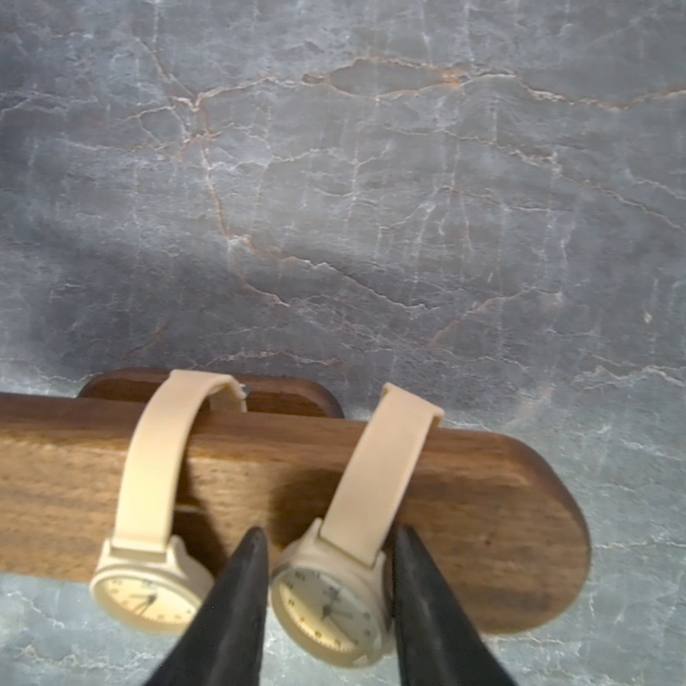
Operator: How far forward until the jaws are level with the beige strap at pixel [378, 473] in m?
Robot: 0.005
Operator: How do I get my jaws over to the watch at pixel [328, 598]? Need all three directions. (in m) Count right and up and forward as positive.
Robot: 0.000, -0.003, -0.008
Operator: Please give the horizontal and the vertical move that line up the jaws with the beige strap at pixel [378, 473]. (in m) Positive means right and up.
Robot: 0.012, 0.020
